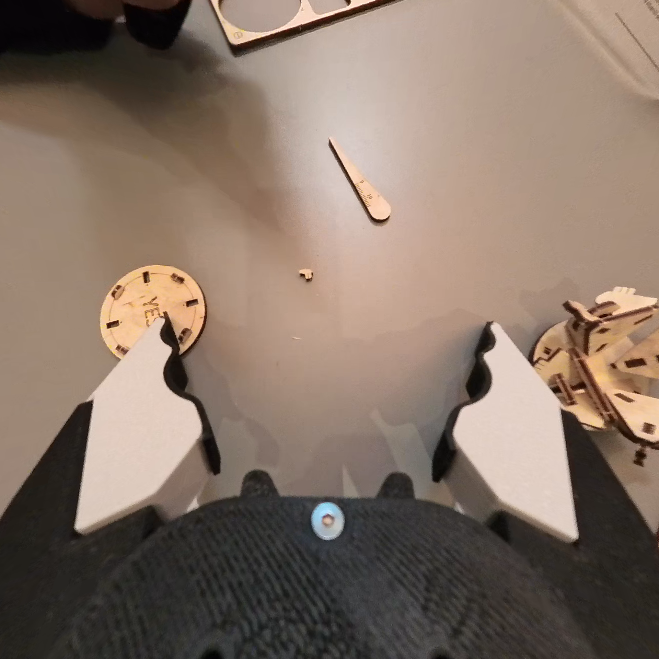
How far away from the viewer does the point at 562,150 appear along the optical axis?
16.1 cm

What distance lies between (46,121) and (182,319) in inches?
6.11

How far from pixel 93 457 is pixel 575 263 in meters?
0.21

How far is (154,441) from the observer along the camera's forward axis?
67 mm

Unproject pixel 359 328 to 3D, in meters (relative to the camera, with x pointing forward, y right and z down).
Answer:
(0.143, 0.015, 0.000)

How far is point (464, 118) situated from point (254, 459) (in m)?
0.22

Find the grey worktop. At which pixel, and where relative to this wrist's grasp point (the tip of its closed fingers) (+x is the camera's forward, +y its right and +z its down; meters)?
(463, 142), offset (0.010, 0.079, -0.095)

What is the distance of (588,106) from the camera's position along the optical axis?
0.17 meters

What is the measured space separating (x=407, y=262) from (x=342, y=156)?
0.07 meters

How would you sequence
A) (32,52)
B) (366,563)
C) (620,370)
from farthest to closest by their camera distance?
(32,52) → (620,370) → (366,563)

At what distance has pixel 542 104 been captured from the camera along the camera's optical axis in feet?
0.55

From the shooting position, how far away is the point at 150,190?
0.518 feet

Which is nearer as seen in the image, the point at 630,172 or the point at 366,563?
the point at 366,563

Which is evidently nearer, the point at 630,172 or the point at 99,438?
the point at 99,438

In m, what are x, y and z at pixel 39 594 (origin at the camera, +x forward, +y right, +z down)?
(0.044, -0.047, 0.043)

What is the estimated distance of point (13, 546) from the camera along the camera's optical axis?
0.05m

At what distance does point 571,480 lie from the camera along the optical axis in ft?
0.20

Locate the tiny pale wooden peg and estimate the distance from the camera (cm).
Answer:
(304, 274), 14.5 cm

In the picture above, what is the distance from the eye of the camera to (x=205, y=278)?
148 millimetres
